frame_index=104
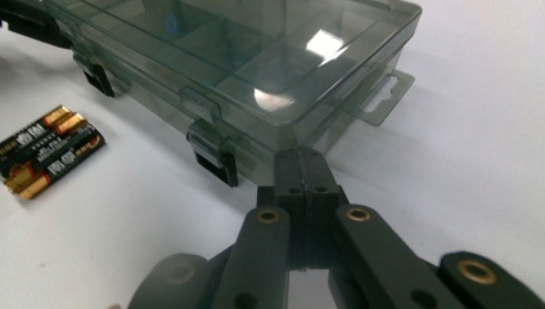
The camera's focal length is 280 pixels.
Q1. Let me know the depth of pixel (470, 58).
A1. The camera is 0.204 m from pixel (470, 58).

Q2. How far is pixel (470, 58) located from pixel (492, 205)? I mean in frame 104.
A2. roughly 0.125 m

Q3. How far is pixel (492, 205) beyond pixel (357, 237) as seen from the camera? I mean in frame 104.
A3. Pixel (492, 205) is 0.072 m farther back.

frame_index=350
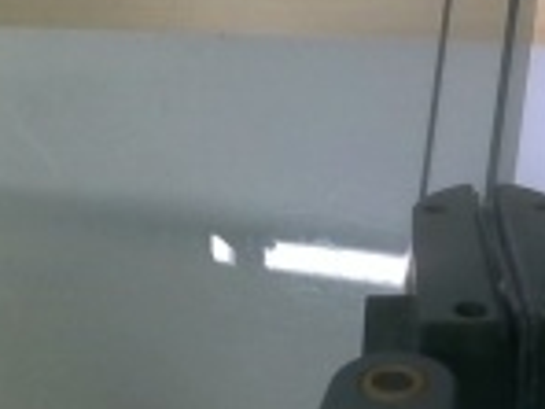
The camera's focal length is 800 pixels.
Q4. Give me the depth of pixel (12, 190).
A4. Pixel (12, 190) sits about 0.193 m away.

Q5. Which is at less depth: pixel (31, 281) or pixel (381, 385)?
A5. The nearer one is pixel (381, 385).

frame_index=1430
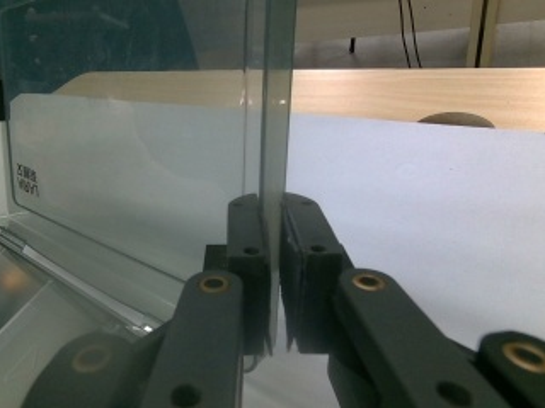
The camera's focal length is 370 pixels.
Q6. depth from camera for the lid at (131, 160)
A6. Its depth is about 0.160 m.

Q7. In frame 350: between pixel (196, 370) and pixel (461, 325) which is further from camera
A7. That would be pixel (196, 370).

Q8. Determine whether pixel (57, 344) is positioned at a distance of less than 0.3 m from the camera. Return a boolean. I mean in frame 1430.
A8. true

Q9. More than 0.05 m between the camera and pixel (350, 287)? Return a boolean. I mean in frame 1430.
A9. true

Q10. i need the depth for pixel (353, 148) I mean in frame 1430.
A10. It's roughly 0.228 m from the lens.

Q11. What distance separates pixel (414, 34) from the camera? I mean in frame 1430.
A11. I'd say 1.298 m.

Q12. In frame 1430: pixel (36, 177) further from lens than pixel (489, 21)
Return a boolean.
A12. false

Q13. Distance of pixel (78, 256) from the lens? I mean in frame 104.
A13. Looks like 0.130 m.

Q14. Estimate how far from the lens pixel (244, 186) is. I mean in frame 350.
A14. I'd estimate 0.173 m.

